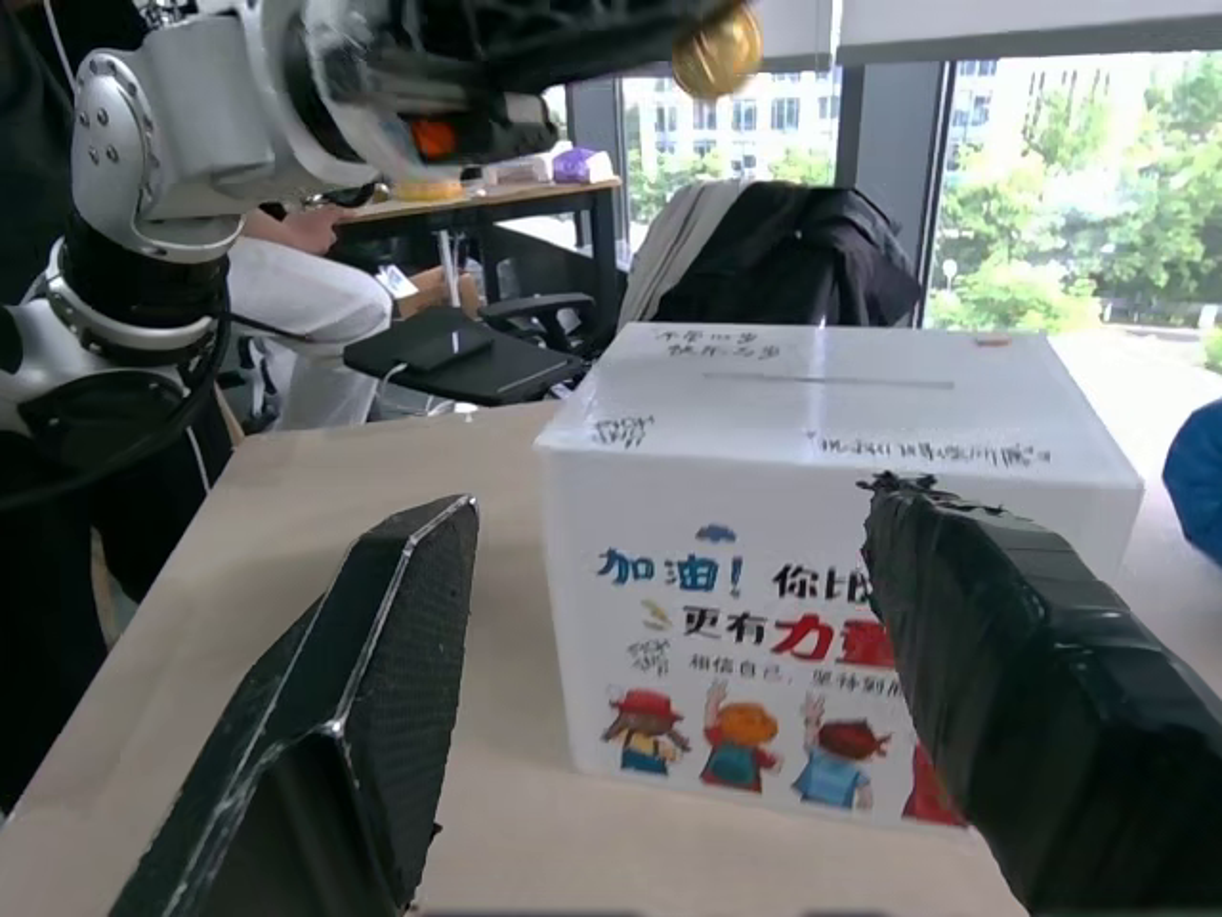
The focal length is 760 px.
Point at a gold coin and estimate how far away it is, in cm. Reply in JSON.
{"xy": [716, 46], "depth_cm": 19.2}
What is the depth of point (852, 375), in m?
0.254
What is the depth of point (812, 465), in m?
0.203
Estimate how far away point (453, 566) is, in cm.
9.2
